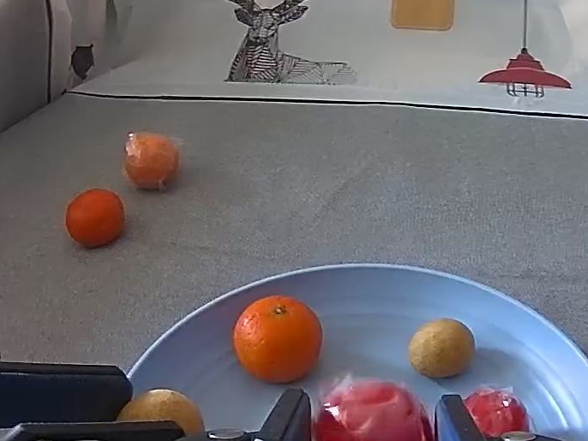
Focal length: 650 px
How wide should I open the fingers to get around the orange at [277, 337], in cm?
Something like 3.9 cm.
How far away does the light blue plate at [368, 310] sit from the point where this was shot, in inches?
Estimated at 12.1 in.
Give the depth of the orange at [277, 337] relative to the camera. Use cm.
Depth: 27.0 cm.
